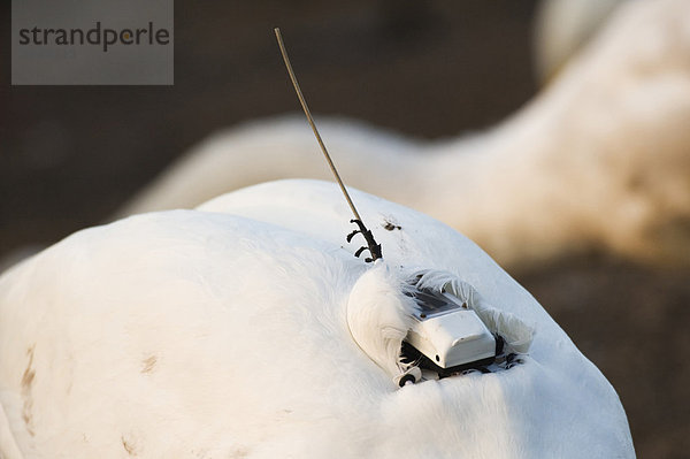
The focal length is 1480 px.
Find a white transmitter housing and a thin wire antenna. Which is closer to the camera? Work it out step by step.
White transmitter housing: at (450, 331), depth ≈ 77.9 cm
Thin wire antenna: at (322, 145), depth ≈ 87.6 cm
Depths: 77.9 < 87.6
Closer: white transmitter housing
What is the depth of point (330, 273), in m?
0.851
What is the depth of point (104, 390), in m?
0.853
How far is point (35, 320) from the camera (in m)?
0.937
